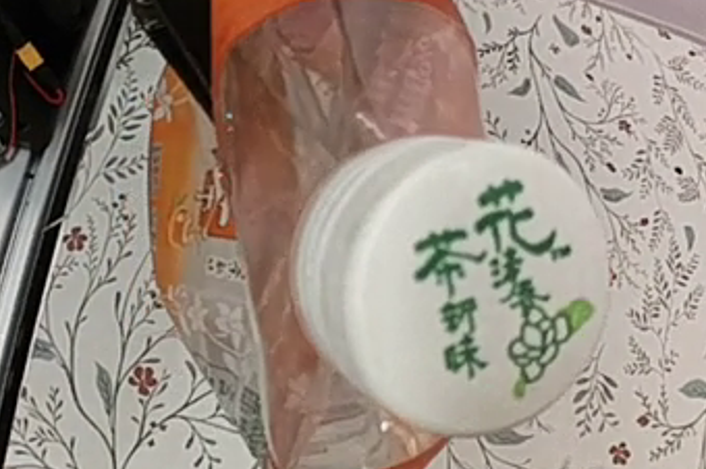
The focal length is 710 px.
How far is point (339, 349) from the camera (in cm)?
6.5
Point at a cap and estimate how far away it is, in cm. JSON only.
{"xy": [480, 283], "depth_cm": 6.1}
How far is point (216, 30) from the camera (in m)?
0.12
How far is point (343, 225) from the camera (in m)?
0.07
